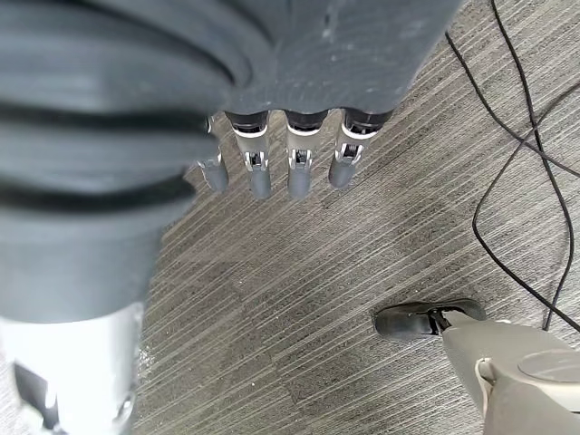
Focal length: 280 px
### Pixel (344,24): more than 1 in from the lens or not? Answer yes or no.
yes

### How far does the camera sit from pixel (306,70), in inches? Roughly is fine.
3 in

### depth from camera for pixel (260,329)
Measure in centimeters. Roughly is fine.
67 cm

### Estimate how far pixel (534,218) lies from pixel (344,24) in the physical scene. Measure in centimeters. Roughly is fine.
60 cm

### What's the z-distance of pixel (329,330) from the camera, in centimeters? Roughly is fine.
61 cm

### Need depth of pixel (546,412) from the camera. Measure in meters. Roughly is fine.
0.19 m

